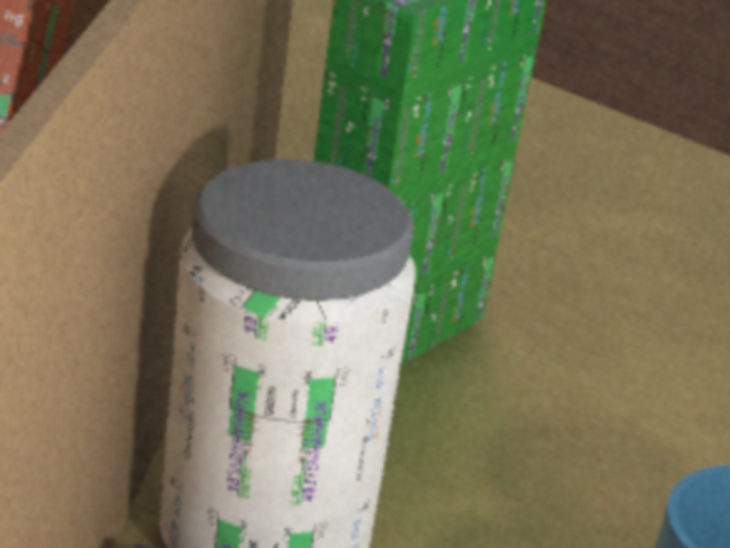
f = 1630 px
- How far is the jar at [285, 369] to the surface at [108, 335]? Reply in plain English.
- Between the jar at [285, 369] and the surface at [108, 335], the distance is 59mm.
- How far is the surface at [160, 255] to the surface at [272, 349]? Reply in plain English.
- Between the surface at [160, 255] and the surface at [272, 349], the distance is 80mm.
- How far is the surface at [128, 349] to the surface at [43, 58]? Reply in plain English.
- Between the surface at [128, 349] and the surface at [43, 58], the distance is 171mm.
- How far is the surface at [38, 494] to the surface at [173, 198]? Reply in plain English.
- Between the surface at [38, 494] and the surface at [173, 198], the distance is 151mm.
